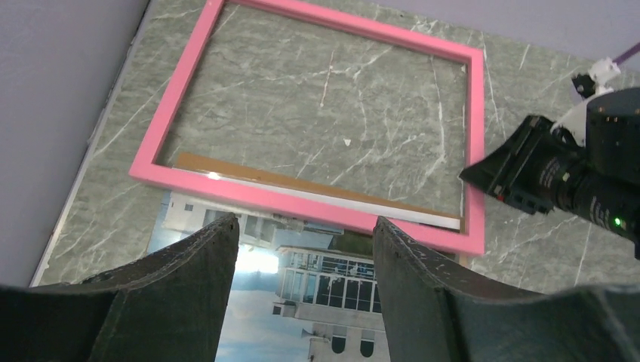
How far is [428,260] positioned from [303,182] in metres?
0.353

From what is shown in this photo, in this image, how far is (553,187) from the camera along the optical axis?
0.318m

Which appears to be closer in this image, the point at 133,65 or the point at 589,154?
the point at 589,154

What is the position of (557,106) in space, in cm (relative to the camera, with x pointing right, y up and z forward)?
(40.7, 13.1, 55.0)

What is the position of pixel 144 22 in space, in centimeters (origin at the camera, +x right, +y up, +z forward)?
(-26.3, 24.3, 48.6)

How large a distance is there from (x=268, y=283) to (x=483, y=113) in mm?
410

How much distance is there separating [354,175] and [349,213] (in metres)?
0.060

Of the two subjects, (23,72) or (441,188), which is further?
(441,188)

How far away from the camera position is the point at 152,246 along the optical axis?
1.279 feet

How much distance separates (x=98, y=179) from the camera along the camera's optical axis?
404 mm

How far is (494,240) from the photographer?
1.508 ft

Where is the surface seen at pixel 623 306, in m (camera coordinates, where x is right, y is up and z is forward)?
(0.031, -0.013, 0.033)

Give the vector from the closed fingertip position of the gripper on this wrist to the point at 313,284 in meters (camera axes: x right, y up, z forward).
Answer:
(-0.001, -0.108, 0.252)

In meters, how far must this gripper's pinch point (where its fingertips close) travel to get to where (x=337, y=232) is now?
0.282

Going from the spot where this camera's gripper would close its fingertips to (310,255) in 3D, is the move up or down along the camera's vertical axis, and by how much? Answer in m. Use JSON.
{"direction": "down", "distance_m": 0.074}

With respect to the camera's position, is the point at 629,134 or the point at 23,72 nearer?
the point at 629,134

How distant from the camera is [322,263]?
1.348ft

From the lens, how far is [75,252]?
37.6 centimetres

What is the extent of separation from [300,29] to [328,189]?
268 mm

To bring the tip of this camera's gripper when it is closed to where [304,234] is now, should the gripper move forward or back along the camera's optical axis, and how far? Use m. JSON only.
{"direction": "forward", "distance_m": 0.269}

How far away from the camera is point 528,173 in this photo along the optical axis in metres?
0.344

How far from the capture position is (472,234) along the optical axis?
1.458 ft

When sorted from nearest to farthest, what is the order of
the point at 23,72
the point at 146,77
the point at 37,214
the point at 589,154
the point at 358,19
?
1. the point at 589,154
2. the point at 23,72
3. the point at 37,214
4. the point at 146,77
5. the point at 358,19

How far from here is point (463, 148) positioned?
19.56 inches

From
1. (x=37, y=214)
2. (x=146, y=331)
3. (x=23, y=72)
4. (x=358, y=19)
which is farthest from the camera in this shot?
(x=358, y=19)

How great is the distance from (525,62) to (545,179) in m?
0.348

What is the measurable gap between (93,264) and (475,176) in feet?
1.575
